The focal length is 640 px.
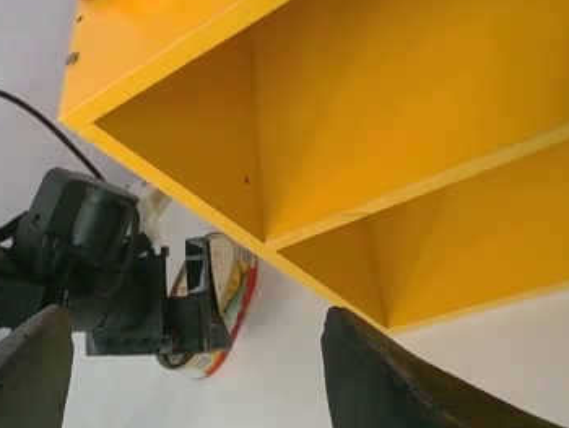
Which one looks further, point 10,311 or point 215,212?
point 10,311

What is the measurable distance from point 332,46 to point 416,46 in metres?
0.067

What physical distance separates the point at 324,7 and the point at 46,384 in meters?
0.411

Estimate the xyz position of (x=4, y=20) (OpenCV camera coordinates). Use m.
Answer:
(-0.332, -0.230, 0.727)

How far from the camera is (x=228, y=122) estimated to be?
421mm

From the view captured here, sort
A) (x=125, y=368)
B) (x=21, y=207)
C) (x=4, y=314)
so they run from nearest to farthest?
(x=4, y=314)
(x=125, y=368)
(x=21, y=207)

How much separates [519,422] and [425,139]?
0.978 ft

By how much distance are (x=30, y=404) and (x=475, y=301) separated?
445 mm

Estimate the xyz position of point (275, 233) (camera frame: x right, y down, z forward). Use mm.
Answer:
(-7, 13, 403)

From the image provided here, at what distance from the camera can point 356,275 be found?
0.521m

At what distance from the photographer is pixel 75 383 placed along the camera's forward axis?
0.738 m

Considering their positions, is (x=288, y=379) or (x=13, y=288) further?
(x=288, y=379)

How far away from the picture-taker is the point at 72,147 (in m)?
0.798

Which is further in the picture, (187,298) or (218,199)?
(187,298)

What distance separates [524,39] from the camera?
366 mm

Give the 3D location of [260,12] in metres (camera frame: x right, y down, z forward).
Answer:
(-0.010, -0.080, 0.257)

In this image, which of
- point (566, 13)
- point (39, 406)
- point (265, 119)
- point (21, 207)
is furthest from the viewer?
point (21, 207)

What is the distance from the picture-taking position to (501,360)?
48.4 centimetres

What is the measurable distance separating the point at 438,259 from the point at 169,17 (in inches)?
13.32

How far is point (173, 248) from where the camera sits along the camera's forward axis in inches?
29.45

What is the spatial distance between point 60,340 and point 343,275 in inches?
15.05

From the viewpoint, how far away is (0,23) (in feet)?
2.375

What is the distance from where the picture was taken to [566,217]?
49.9 cm
